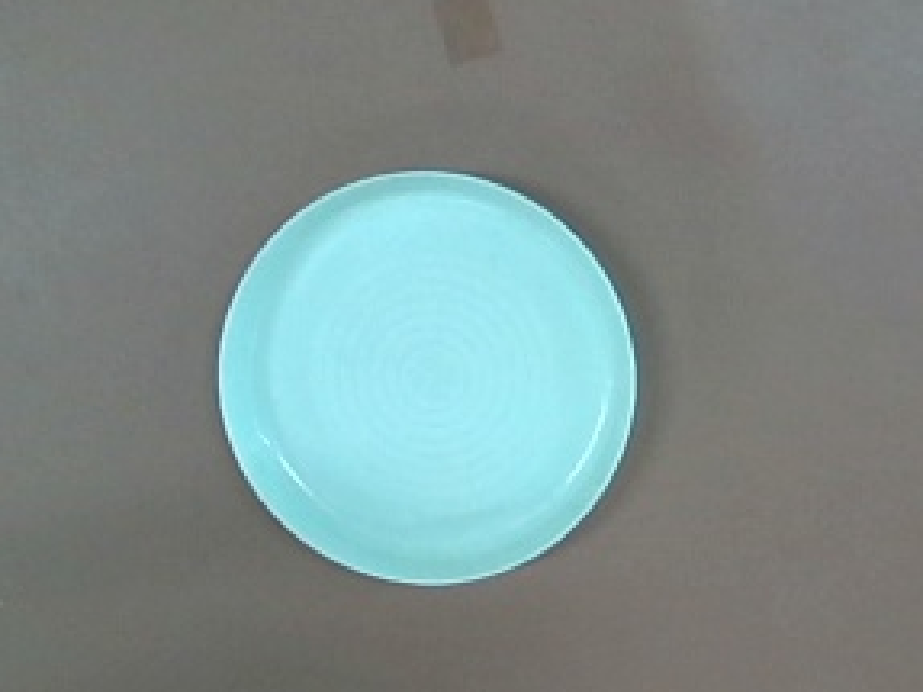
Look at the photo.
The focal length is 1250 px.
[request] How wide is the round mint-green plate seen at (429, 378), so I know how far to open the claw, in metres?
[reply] 0.186 metres
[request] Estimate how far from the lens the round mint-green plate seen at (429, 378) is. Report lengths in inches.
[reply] 22.2 inches
